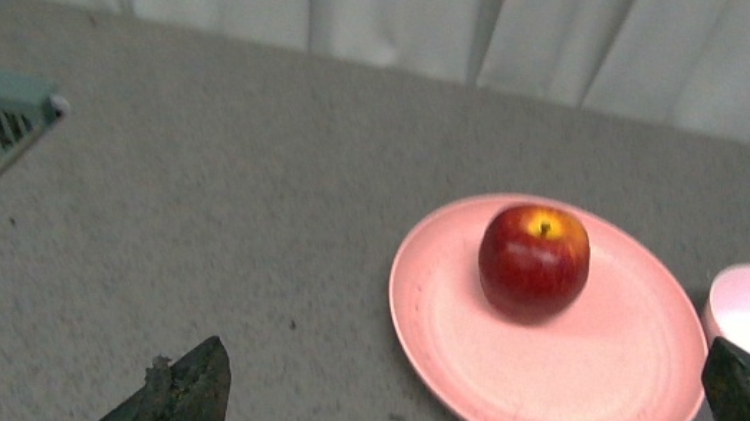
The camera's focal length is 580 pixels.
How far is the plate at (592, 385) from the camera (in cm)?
37.6
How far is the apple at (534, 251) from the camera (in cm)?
39.8
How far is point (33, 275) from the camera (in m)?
0.388
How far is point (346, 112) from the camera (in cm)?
58.4
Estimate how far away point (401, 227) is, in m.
0.474
